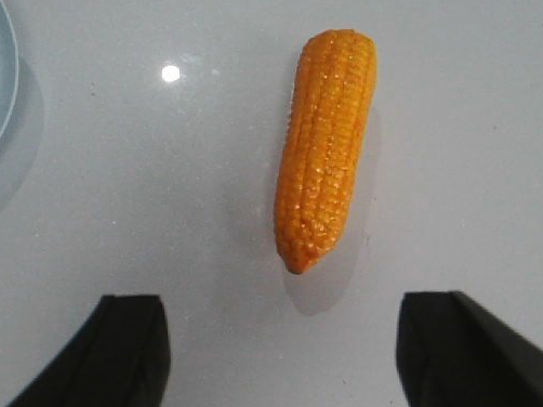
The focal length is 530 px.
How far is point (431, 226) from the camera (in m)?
0.300
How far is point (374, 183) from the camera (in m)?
0.308
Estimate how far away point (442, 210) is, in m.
0.303
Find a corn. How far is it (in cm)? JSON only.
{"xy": [325, 147], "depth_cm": 26.8}
